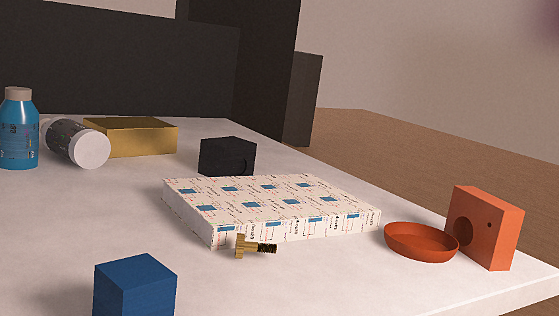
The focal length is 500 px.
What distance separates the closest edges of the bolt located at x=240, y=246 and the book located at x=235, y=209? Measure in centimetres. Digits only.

0.7

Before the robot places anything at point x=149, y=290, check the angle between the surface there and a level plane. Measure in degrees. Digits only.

90

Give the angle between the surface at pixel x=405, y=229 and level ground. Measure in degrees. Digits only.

70

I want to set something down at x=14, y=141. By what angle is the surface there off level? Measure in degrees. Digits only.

90

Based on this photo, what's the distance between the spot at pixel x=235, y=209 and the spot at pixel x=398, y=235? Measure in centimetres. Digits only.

19.8

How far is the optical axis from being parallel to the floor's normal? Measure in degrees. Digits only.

76

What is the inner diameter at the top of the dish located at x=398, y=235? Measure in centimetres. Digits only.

8.0

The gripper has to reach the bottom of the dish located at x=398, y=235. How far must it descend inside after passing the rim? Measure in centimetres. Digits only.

1.4

